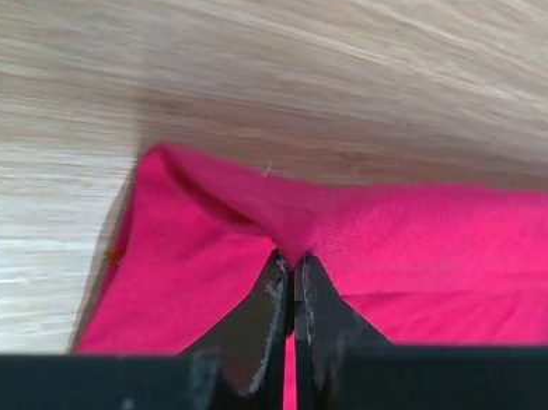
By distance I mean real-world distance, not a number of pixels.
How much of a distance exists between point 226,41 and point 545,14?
0.737ft

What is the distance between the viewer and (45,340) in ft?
0.704

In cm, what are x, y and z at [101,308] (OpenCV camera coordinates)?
(-6.7, 4.1, 22.0)

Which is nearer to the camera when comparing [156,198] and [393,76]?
[156,198]

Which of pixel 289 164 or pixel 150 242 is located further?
pixel 289 164

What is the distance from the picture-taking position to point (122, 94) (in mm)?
199

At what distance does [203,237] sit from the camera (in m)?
0.234

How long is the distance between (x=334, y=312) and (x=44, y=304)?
14.7 cm

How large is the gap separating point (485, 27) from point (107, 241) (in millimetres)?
230

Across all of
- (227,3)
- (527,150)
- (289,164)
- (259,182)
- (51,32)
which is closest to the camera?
(51,32)

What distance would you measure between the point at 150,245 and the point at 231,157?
4.9 centimetres

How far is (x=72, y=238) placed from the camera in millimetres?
207

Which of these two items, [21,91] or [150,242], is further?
[150,242]

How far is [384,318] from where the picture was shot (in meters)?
0.314

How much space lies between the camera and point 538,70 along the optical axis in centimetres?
34.2

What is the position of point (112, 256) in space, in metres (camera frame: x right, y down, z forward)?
(-0.063, 0.020, 0.219)

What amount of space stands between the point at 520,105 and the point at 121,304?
0.889 feet

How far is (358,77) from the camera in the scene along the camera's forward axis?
0.848 feet

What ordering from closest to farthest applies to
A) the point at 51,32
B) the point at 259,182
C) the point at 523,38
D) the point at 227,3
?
the point at 51,32 < the point at 227,3 < the point at 259,182 < the point at 523,38

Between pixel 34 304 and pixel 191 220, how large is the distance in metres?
0.065

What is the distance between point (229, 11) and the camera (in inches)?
8.30

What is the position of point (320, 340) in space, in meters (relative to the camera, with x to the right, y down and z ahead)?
(0.007, 0.021, 0.086)

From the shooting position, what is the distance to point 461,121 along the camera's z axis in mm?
314
